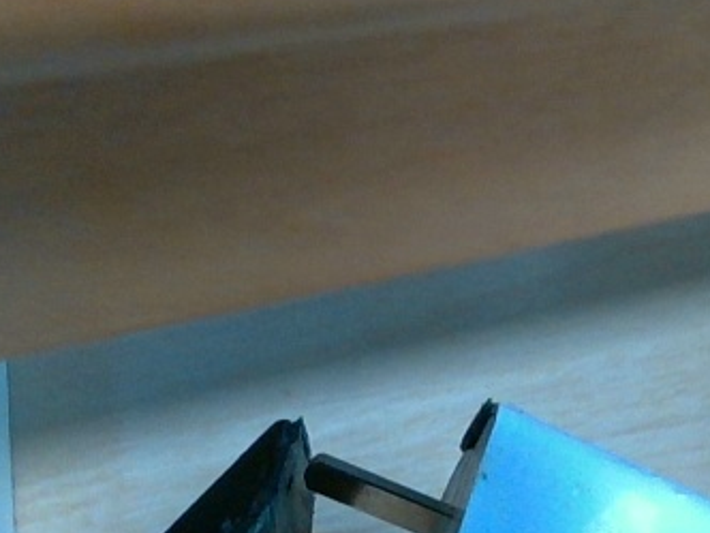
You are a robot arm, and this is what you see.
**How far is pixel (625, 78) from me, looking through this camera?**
about 117 mm

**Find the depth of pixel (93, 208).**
about 121 mm

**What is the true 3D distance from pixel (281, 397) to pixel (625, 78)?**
about 178 mm

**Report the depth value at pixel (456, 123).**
about 118 mm

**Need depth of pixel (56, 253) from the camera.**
about 129 mm

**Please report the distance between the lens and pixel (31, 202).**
about 117 mm

